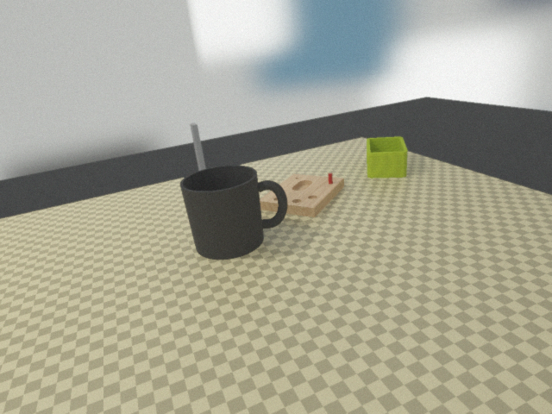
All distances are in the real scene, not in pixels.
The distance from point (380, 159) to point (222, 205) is 0.26m.
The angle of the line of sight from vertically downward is 66 degrees.
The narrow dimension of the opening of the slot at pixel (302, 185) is 0.02m.
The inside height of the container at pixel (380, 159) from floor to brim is 0.03m.
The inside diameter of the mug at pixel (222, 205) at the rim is 0.07m.
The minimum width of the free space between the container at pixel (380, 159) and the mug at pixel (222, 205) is 0.19m.
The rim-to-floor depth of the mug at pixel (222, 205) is 0.07m.
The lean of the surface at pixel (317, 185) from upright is 90 degrees.
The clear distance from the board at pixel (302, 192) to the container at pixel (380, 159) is 0.05m.
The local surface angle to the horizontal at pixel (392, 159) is 90 degrees.
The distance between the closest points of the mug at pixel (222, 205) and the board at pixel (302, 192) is 0.04m.
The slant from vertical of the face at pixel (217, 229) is 2 degrees.
